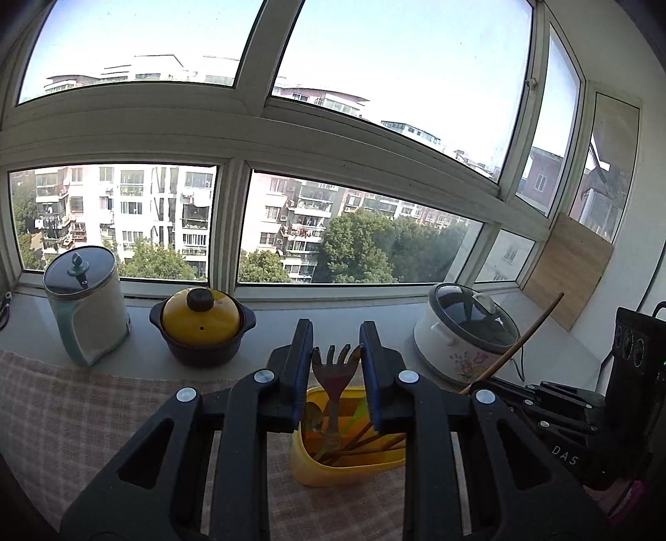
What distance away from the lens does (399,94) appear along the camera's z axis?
20.18 inches

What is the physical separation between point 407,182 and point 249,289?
1.521 ft

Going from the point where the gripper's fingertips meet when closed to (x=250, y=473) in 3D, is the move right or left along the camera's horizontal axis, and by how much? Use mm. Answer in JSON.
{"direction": "left", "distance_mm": 19}

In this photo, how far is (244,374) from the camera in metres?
0.416

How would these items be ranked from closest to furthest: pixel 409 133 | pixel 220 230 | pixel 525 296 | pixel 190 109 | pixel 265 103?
pixel 190 109 < pixel 265 103 < pixel 220 230 < pixel 409 133 < pixel 525 296

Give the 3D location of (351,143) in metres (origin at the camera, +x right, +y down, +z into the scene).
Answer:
(0.035, -0.233, 0.464)

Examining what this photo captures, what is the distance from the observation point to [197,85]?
12.29 inches

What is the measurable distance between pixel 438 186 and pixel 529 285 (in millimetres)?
1148

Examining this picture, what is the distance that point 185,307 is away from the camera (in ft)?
1.243

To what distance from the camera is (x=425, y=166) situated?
55.6cm

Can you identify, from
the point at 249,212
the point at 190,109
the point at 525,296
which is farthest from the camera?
the point at 525,296

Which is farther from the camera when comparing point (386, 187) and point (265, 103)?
point (386, 187)

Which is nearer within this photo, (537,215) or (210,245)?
(210,245)

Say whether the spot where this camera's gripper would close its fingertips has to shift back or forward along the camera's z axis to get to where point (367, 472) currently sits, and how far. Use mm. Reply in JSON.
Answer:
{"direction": "forward", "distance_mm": 73}

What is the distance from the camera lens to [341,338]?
1.929ft

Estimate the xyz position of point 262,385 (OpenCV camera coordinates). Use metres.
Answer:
(-0.023, 0.039, 0.073)

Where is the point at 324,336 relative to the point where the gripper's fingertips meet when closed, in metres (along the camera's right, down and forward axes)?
(-0.022, 0.134, 0.444)

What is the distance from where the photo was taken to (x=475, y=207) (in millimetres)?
714

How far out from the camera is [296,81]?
42.3 centimetres

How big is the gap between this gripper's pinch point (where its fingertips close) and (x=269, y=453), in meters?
0.314

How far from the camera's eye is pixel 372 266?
0.758m

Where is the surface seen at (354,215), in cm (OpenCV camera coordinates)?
(5.1, -11.9, 63.9)

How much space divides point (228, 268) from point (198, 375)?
248mm

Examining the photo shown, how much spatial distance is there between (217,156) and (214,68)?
0.570 feet

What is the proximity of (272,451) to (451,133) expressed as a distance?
2.799 ft

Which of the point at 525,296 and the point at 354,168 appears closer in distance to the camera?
the point at 354,168

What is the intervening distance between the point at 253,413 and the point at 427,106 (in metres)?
0.721
